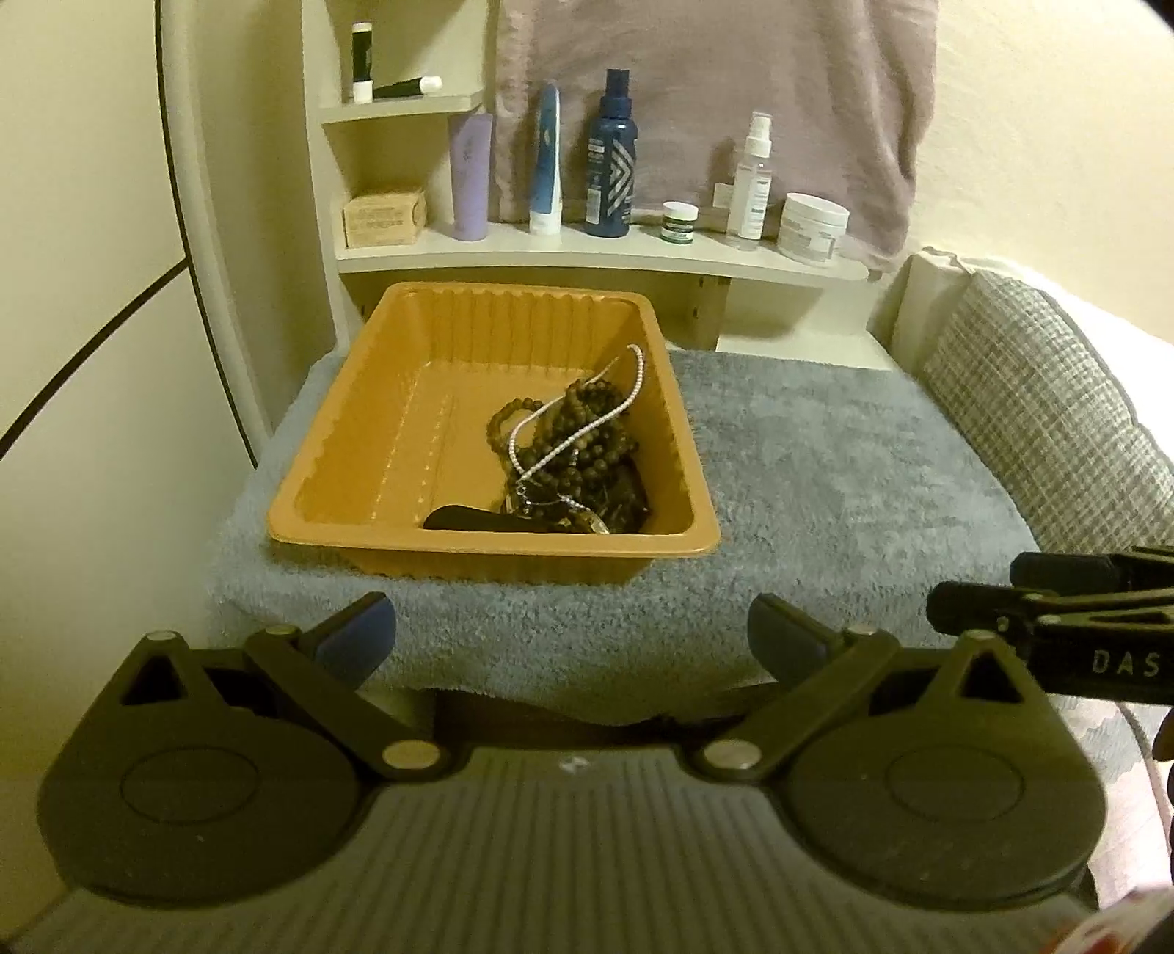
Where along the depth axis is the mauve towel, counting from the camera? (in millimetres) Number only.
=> 399
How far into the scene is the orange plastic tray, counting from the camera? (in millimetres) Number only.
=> 330
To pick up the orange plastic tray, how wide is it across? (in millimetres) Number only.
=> 216
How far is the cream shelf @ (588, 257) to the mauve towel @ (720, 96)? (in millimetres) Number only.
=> 206
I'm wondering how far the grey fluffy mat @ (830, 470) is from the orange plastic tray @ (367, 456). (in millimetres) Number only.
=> 331
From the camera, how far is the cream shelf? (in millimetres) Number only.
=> 427
